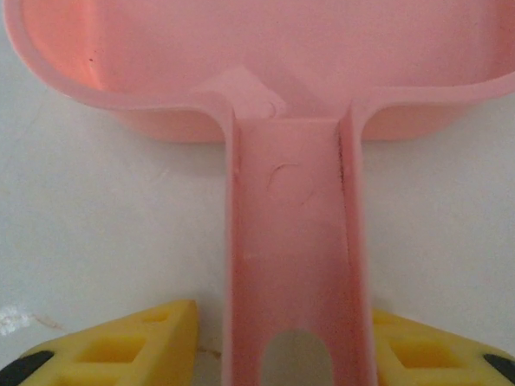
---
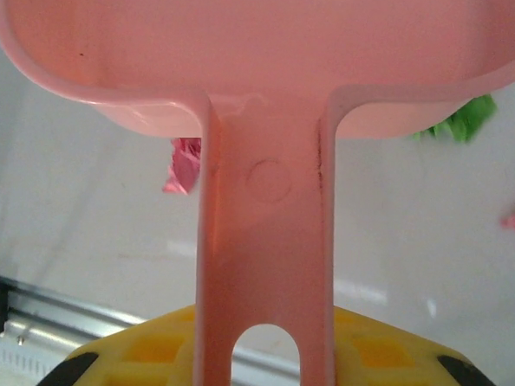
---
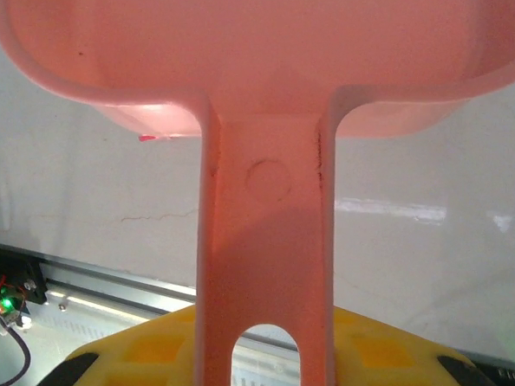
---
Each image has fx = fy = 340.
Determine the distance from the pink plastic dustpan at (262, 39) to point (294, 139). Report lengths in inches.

2.9

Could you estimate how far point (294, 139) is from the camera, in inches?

2.7

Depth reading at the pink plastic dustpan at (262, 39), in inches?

4.9

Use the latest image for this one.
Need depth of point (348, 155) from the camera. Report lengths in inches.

8.8

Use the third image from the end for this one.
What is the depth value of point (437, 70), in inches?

3.9

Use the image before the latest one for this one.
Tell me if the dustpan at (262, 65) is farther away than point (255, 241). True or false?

True

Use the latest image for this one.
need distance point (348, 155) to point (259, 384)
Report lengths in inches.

10.1

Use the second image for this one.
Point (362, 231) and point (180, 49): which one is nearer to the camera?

point (180, 49)

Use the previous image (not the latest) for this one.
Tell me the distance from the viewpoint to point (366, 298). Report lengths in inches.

11.8

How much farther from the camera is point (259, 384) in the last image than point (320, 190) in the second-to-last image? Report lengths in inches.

11.0

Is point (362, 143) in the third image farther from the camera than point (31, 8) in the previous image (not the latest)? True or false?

True

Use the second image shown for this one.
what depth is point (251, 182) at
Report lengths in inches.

2.6

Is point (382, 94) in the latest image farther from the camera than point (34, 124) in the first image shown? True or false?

False

